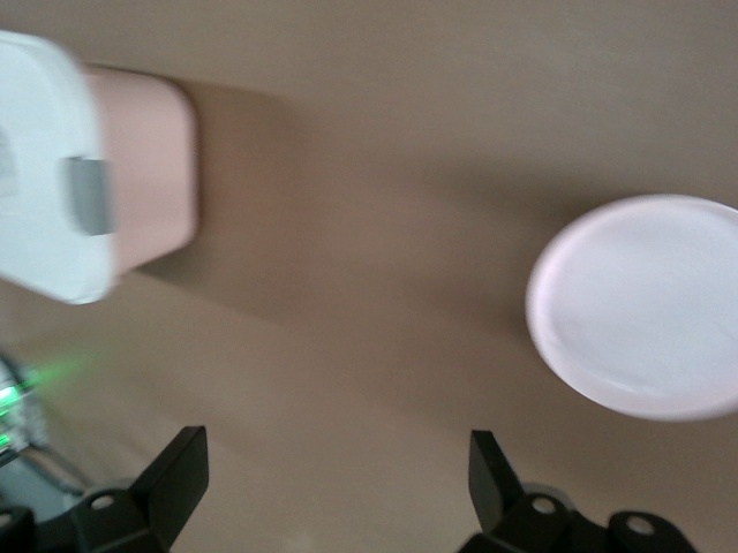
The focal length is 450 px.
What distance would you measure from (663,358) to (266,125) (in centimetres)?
42.7

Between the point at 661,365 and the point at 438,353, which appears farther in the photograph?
the point at 438,353

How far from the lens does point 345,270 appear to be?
471mm

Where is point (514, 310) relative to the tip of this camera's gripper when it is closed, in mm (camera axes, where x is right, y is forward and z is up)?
(143, 248, 30)

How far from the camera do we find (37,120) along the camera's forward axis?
377mm

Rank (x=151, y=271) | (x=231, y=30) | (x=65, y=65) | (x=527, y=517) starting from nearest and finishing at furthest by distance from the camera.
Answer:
(x=527, y=517) → (x=65, y=65) → (x=231, y=30) → (x=151, y=271)

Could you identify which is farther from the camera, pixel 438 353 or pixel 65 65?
pixel 438 353

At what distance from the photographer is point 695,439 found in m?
0.382

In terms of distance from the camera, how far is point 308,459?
0.583 metres

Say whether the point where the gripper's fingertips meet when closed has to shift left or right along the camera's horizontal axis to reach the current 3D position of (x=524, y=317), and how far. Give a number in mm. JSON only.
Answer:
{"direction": "right", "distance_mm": 151}

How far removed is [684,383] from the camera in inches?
14.41

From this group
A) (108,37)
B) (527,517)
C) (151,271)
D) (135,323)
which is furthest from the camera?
(135,323)

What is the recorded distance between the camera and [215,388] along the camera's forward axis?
61.5 cm

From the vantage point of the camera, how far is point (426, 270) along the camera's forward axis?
435 mm

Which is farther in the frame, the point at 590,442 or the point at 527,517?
the point at 590,442

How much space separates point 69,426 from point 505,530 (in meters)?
0.954

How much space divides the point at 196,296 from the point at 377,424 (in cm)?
28.1

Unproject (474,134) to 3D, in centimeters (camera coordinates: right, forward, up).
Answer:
(8.7, 37.9, 12.3)

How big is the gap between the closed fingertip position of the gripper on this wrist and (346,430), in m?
0.397

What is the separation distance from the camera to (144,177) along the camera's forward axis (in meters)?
0.437

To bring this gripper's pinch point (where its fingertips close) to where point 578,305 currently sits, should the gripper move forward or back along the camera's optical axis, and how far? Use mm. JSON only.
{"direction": "forward", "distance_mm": 221}

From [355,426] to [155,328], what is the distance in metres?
0.321

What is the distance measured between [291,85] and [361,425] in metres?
0.381

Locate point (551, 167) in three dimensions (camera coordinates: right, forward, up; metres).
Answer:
(0.147, 0.362, 0.090)

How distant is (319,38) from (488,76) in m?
0.159

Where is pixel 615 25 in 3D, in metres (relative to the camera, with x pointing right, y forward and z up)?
(0.175, 0.317, 0.181)

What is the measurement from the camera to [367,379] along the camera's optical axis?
1.654 feet
